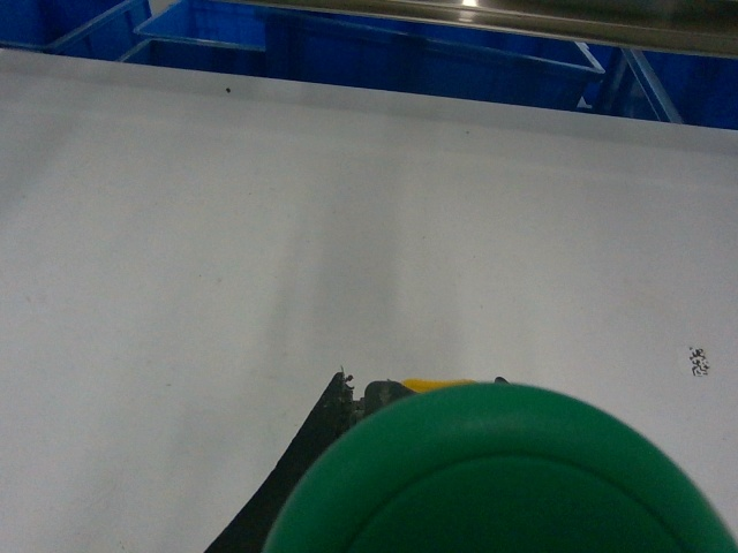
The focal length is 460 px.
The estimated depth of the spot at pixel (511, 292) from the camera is 29.0 centimetres.
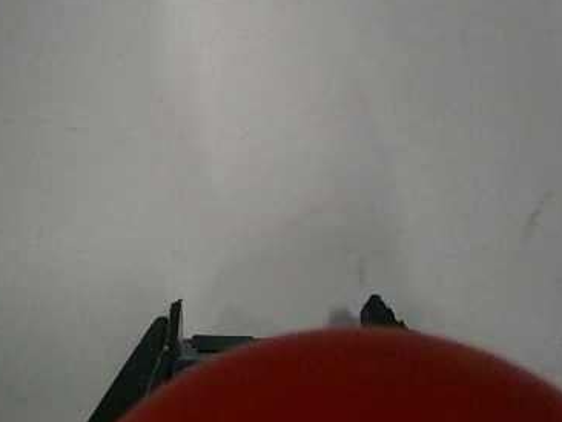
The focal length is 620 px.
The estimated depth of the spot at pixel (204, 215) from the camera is 10.5 centimetres.
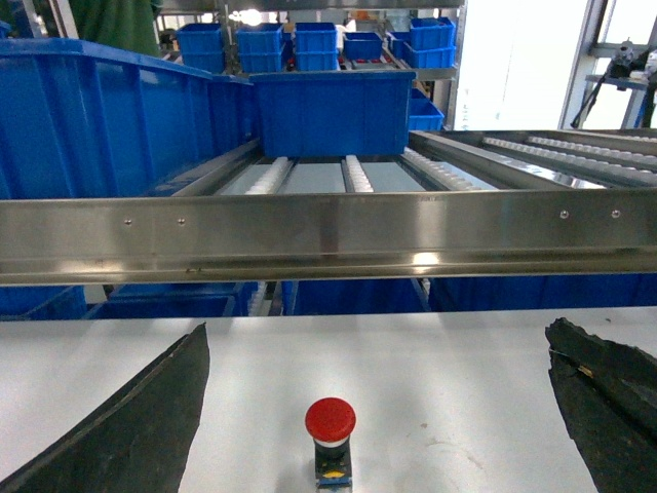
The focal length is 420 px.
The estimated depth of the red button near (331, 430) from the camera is 29.8 centimetres.
